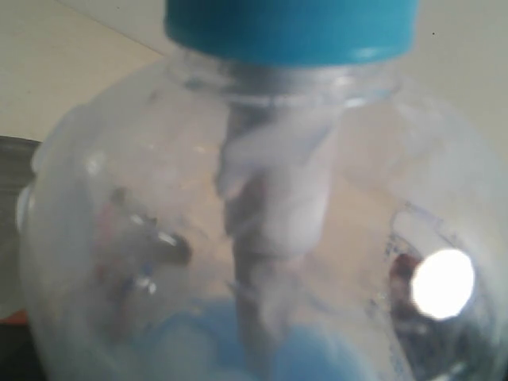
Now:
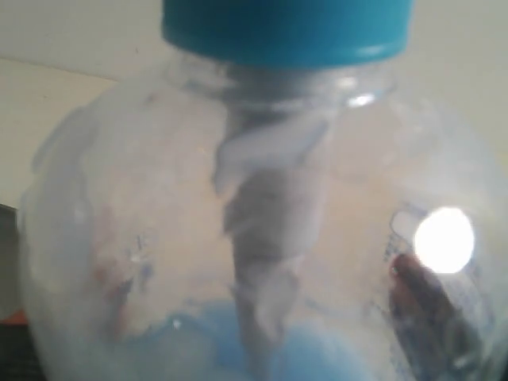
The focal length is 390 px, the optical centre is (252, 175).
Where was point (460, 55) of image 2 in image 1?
out of view
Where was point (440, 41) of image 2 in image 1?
out of view
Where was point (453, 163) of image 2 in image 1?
out of view
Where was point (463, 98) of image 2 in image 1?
out of view
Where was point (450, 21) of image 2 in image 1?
out of view
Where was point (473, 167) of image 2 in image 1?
out of view
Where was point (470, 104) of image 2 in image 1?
out of view
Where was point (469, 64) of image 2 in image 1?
out of view
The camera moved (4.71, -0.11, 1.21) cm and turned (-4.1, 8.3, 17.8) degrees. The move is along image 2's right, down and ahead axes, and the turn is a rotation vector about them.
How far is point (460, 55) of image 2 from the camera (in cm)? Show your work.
In image 1: out of view, so can't triangulate
Depth ≈ 45.4 cm
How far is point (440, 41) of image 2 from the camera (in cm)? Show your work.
In image 1: out of view, so can't triangulate
Depth ≈ 44.8 cm
